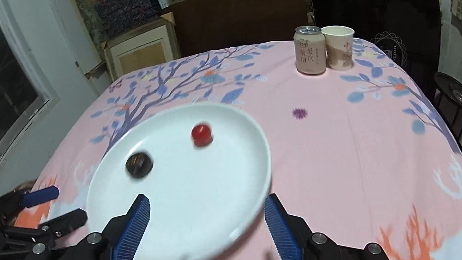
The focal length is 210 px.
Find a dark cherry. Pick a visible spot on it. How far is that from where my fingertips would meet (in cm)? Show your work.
Where the fingertips would meet: at (210, 201), depth ≈ 12.9 cm
Dark cherry: at (138, 164), depth ≈ 28.2 cm
Forward = object depth - fingertip depth = 28.2 - 12.9 = 15.3 cm
Right of the fingertips ≈ -10.1 cm
Down from the fingertips ≈ -0.8 cm
Straight-line distance = sqrt(forward^2 + right^2 + down^2) = sqrt(15.3^2 + (-10.1)^2 + (-0.8)^2) = 18.4 cm
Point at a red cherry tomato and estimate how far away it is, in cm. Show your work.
Location: (202, 134)
Edges: (198, 124), (205, 145)
Span in the image = sqrt((205 - 198)^2 + (145 - 124)^2) = 22 px
Actual span ≈ 3.1 cm
Depth = focal length * actual span / span in the image = 210 * 3.1 / 22 = 29.6 cm
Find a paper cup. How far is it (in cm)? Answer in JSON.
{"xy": [339, 37], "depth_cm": 29.4}
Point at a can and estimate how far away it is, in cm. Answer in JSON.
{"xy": [310, 42], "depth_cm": 31.5}
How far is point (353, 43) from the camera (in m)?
0.408
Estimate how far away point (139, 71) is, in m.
0.652
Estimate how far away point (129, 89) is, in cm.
55.9
